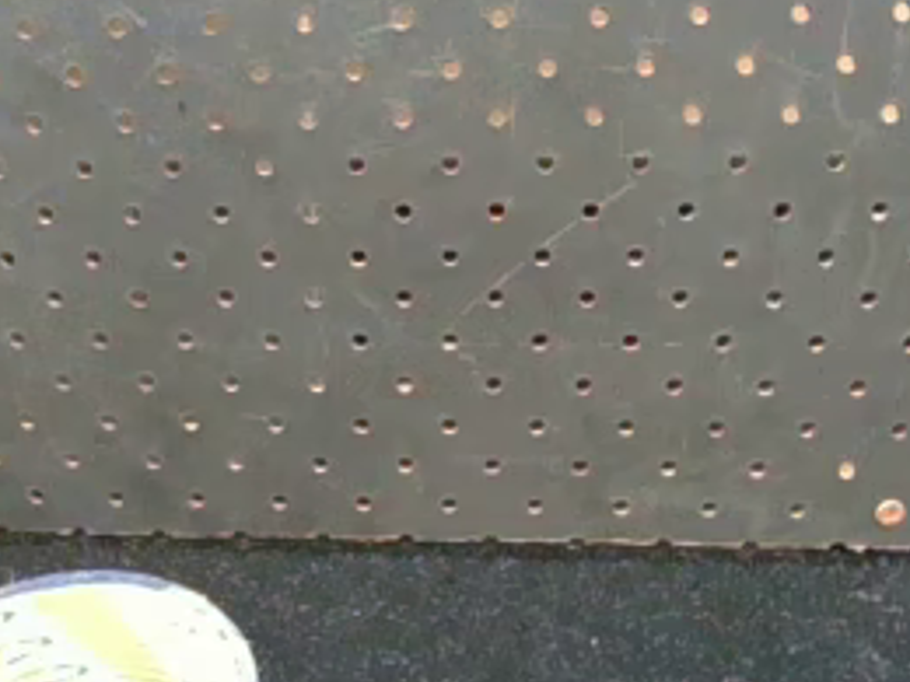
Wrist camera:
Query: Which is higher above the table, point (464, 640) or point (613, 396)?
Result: point (613, 396)
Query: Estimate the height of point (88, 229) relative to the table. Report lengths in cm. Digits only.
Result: 9.8
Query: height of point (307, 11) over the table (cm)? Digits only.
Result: 15.6
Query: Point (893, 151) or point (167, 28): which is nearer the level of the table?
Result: point (893, 151)
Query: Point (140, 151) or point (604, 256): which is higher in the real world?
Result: point (140, 151)
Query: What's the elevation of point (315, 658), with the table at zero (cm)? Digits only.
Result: 0.0
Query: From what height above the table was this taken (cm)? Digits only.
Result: 23.3
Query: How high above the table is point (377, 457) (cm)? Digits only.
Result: 2.9
